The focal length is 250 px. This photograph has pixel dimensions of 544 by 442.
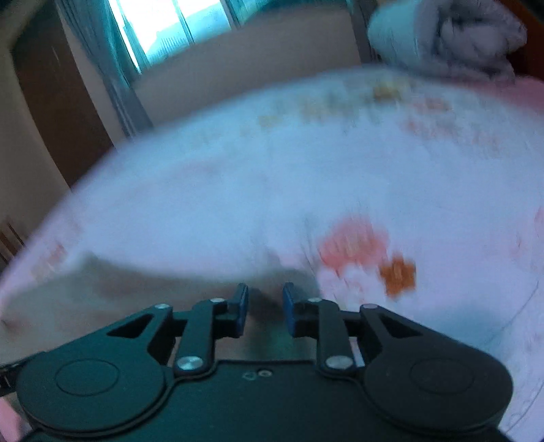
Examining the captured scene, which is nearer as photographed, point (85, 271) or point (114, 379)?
point (114, 379)

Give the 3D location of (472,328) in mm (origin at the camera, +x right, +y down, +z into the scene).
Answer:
(126, 61, 110)

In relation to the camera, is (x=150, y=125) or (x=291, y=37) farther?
(x=150, y=125)

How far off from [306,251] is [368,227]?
0.058 meters

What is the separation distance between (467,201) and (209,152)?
50.1 cm

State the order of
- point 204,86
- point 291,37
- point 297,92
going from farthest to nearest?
1. point 204,86
2. point 291,37
3. point 297,92

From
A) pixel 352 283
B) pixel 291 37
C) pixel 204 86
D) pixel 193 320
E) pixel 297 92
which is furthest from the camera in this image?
pixel 204 86

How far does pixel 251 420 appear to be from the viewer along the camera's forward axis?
4.0cm

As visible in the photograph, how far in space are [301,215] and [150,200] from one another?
13.03 inches

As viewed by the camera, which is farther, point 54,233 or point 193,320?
point 54,233

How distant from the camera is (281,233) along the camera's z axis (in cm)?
24.6

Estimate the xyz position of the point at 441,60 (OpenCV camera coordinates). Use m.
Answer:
(0.498, -0.491, 0.475)

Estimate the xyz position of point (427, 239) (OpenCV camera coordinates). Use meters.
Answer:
(0.128, 0.007, 0.176)

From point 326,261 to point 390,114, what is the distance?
36.5cm

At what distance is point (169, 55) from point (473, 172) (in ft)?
5.970

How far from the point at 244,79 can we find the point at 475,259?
164.1 cm

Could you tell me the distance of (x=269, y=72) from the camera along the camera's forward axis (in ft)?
4.535

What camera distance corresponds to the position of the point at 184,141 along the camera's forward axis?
760mm

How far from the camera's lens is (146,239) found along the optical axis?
337 millimetres

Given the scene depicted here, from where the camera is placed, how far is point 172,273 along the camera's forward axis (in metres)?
0.253

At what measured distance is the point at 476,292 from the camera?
0.412ft

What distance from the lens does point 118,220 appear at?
44.3 centimetres

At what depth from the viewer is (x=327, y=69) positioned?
4.404 ft
